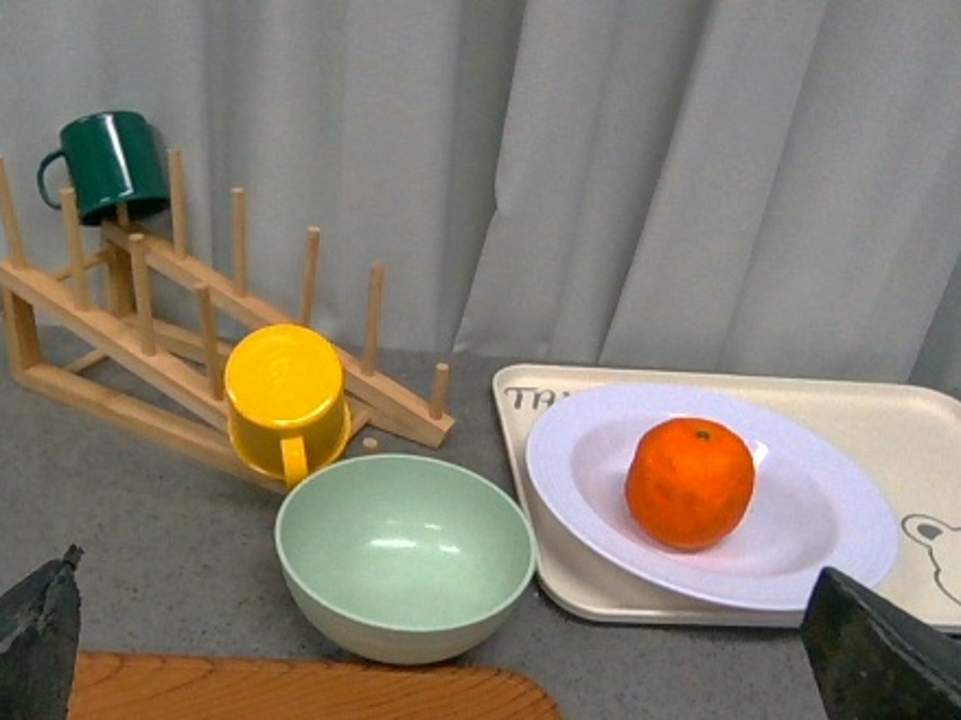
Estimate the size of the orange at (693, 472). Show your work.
Actual size ≈ 7.9 cm
Edges: (669, 546), (710, 421)
Size in pixels = √((710 − 669)² + (546 − 421)²) = 132 px
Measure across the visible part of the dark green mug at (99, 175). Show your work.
Actual size ≈ 7.1 cm
Edges: (86, 117), (108, 216)
Size in pixels = √((108 − 86)² + (216 − 117)²) = 101 px
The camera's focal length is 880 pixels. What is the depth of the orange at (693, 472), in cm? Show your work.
Depth = focal length × actual size / size in pixels = 880 × 7.9 / 132 = 52.7 cm
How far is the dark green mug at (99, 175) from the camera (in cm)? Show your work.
Depth = focal length × actual size / size in pixels = 880 × 7.1 / 101 = 61.9 cm
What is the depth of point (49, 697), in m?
0.090
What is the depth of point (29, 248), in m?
0.719
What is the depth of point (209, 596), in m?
0.496
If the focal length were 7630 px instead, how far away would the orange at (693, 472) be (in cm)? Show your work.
Depth = focal length × actual size / size in pixels = 7630 × 7.9 / 132 = 456.6 cm
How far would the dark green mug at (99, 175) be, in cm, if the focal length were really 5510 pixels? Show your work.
Depth = focal length × actual size / size in pixels = 5510 × 7.1 / 101 = 387.3 cm
